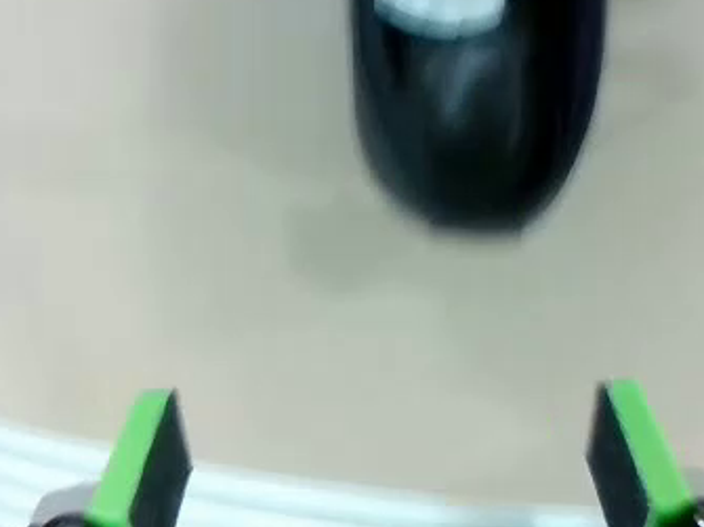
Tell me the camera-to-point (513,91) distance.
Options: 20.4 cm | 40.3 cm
20.4 cm
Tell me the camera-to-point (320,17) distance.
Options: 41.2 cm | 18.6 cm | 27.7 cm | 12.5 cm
27.7 cm
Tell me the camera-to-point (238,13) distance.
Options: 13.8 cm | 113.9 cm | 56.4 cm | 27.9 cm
27.9 cm
